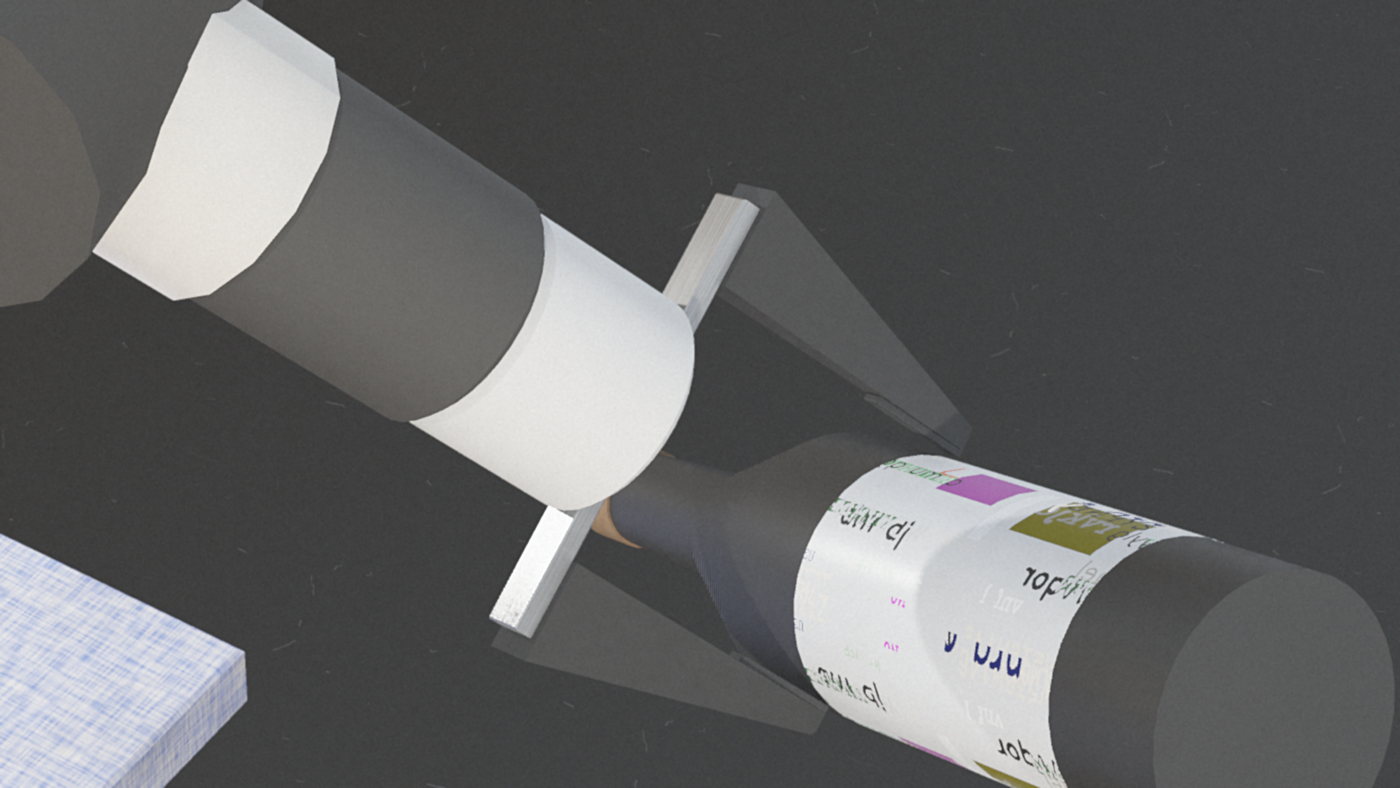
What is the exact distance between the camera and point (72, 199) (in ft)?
2.724

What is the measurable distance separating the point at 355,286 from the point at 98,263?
191.2 cm

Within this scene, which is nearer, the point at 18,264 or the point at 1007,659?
the point at 18,264

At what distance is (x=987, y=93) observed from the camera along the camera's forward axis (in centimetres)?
296.9

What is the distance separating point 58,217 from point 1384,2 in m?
2.366

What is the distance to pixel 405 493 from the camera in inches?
102.72

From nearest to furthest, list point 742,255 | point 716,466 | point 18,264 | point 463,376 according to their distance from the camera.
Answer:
point 18,264 → point 463,376 → point 742,255 → point 716,466

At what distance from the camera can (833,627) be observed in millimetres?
1004

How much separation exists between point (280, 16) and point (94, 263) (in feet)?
1.068

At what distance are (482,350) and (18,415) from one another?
1.783m

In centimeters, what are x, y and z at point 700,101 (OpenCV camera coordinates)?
(0.0, -22.6, 294.6)

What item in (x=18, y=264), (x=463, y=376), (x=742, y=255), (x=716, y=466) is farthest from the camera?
(x=716, y=466)

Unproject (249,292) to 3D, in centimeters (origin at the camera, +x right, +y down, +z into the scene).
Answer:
(-10.5, -2.4, 89.4)

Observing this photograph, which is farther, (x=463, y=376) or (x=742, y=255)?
(x=742, y=255)

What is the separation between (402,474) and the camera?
2.623 m

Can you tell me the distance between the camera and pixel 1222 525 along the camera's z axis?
2619 mm

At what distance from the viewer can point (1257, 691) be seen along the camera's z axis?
0.910 meters

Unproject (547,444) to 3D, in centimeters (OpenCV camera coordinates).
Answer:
(-3.8, 1.2, 94.2)

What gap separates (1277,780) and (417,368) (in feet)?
0.752

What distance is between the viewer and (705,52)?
2993 mm

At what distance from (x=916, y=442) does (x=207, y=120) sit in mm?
1826

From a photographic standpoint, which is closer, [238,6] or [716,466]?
[238,6]

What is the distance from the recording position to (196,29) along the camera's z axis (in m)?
0.863
